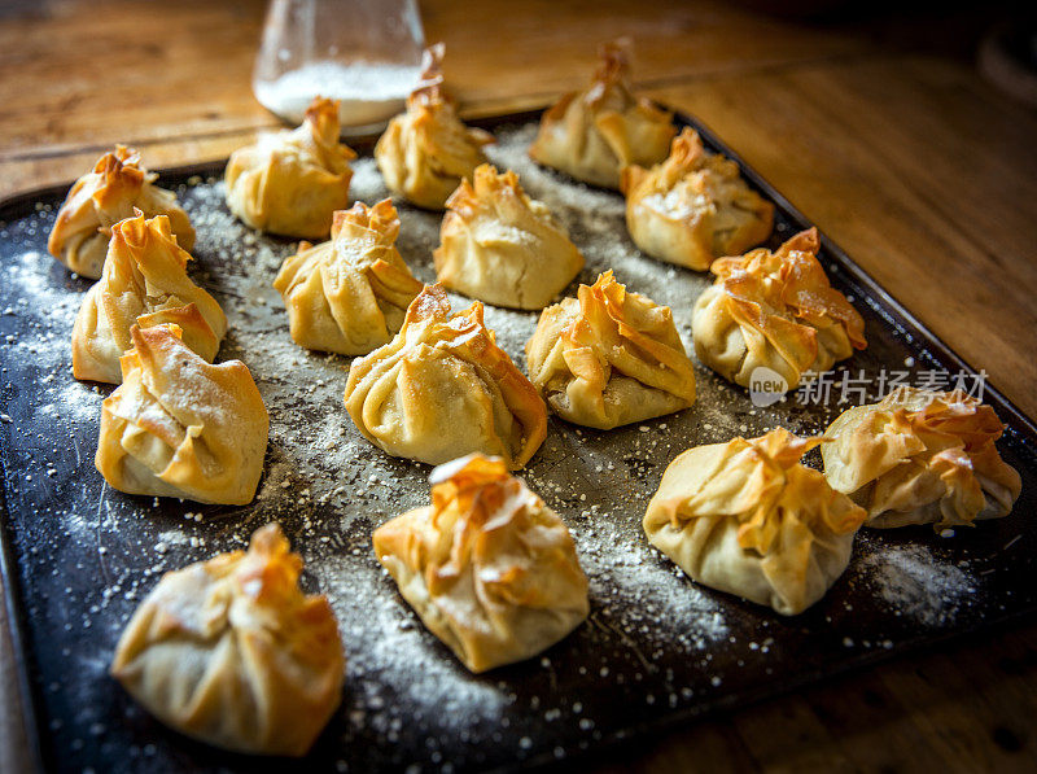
Input: how wide the golden brown pastry at pixel x=236, y=652 is? Roughly is fine. Tell me briefly.
Output: Roughly 0.07 m.
